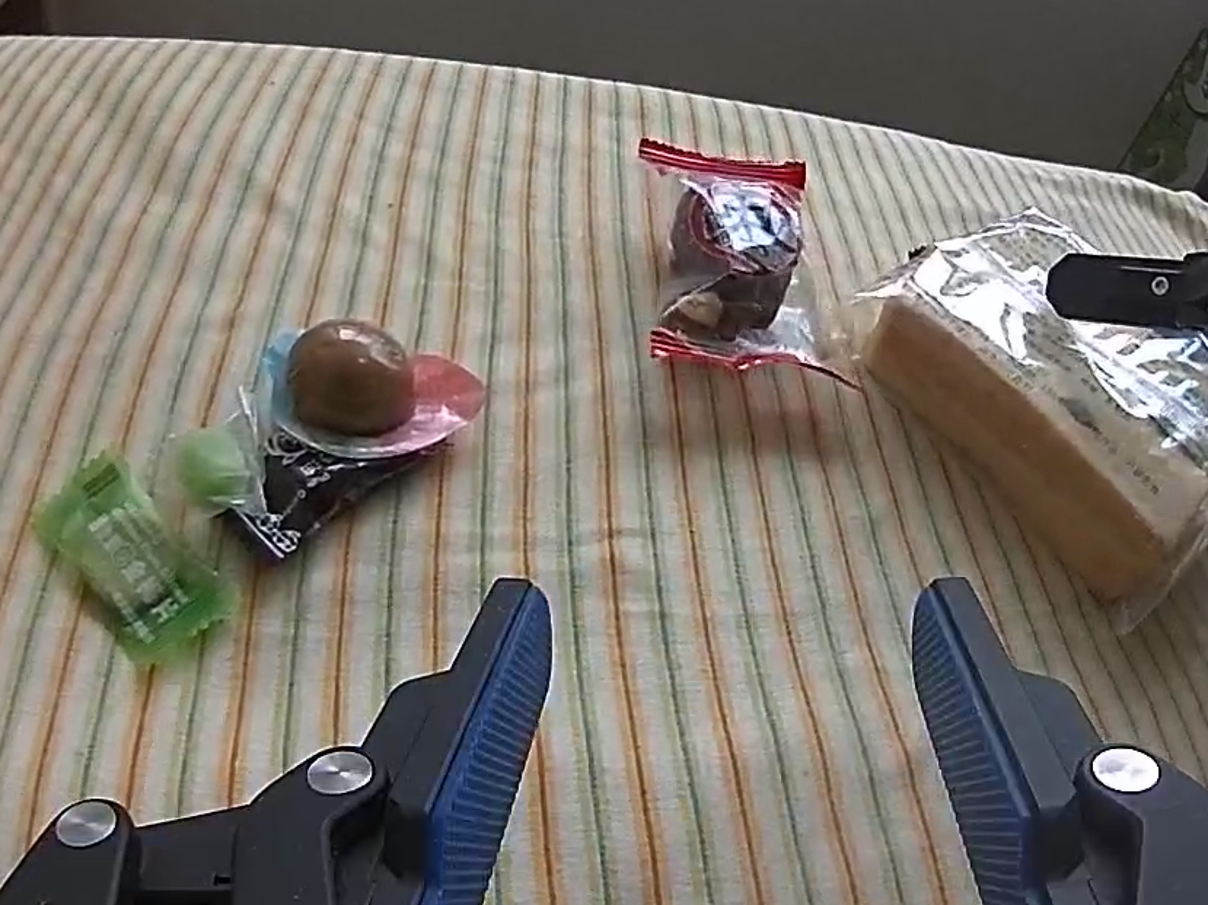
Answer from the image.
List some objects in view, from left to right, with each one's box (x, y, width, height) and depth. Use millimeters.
- green candy packet: [32, 452, 204, 213]; 140 mm
- light green candy: [173, 427, 78, 85]; 145 mm
- black candy wrapper: [224, 434, 210, 130]; 162 mm
- brown chocolate ball: [287, 319, 130, 118]; 171 mm
- red snack packet: [638, 137, 206, 240]; 223 mm

